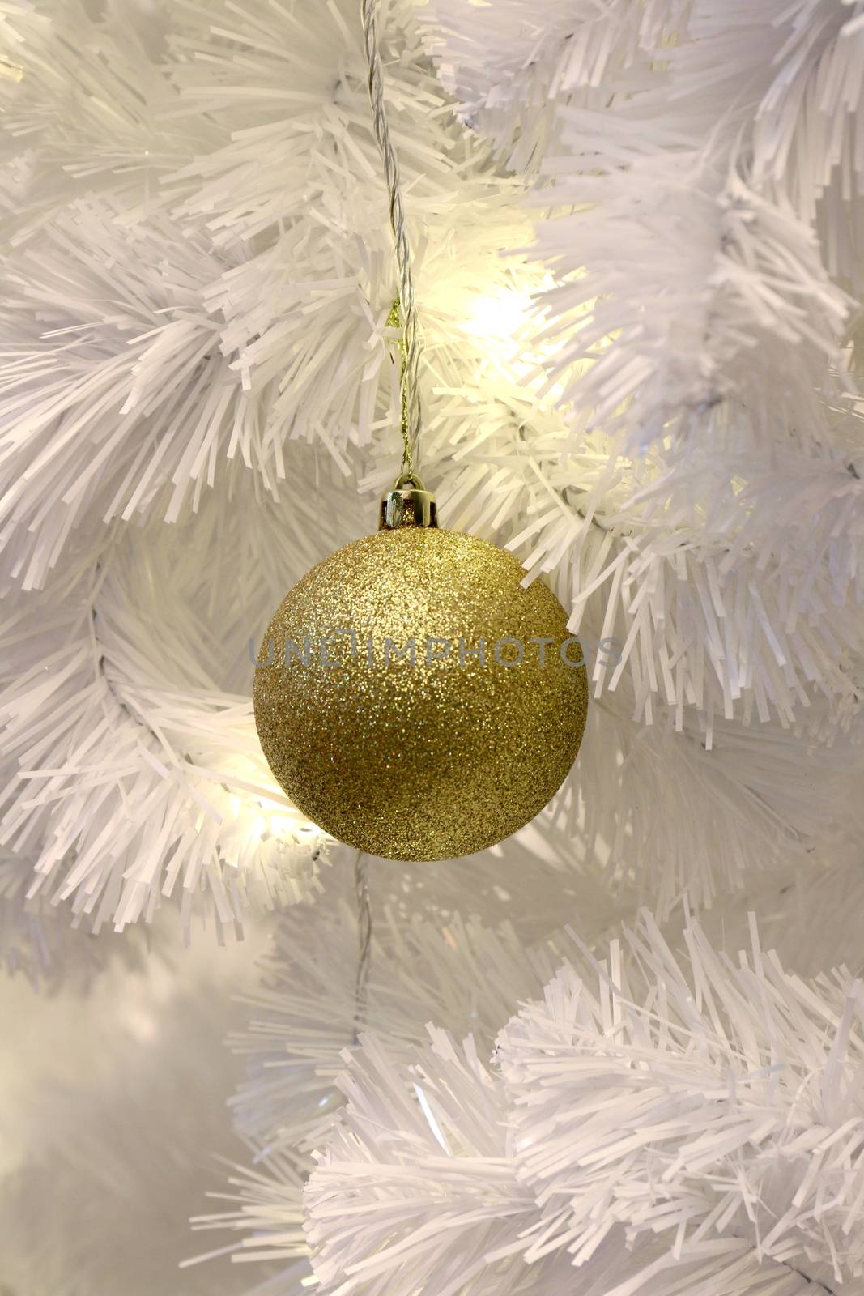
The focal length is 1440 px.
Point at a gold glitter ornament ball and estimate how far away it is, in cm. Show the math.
Position in the image: (420, 692)
Opposite edges: (402, 492), (440, 859)
Size in pixels = √((440 - 402)² + (859 - 492)²) = 369 px
Real size ≈ 6.6 cm
Distance = focal length · real size / size in pixels = 1440 · 6.6 / 369 = 25.8 cm
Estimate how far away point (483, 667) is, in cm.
25.4
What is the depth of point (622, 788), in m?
0.312
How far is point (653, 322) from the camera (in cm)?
18.8
